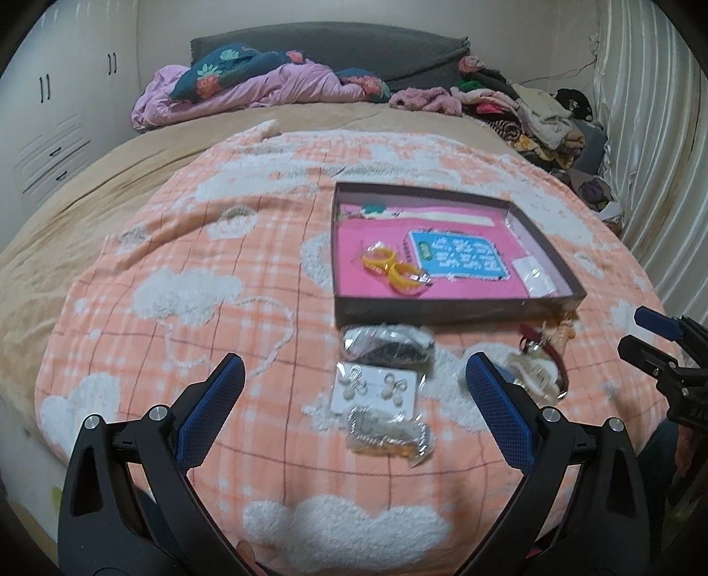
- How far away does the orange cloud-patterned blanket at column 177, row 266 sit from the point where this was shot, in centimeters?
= 28.9
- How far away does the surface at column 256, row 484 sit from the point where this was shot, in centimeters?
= 14.9
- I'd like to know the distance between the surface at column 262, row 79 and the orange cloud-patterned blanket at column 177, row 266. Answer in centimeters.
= 134.7
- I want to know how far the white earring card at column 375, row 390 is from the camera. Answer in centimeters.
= 20.0
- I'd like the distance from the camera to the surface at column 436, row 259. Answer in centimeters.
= 31.6
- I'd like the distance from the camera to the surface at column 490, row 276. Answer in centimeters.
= 30.5
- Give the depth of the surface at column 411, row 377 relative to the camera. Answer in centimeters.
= 20.7
